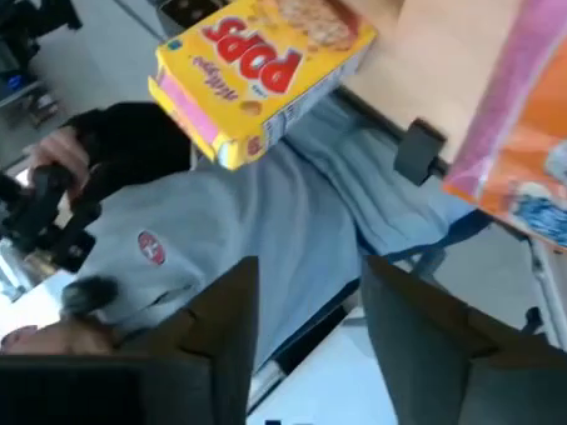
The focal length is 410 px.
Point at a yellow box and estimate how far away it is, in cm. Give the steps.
Pixel: (249, 68)
Edge pixels: (216, 13), (306, 110)
Span in pixels = √((306 - 216)² + (110 - 13)²) = 132 px
True span ≈ 7.7 cm
Depth = focal length · true span / span in pixels = 410 · 7.7 / 132 = 23.9 cm
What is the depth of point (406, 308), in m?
0.078
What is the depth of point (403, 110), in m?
0.276
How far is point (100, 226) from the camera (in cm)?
58.4
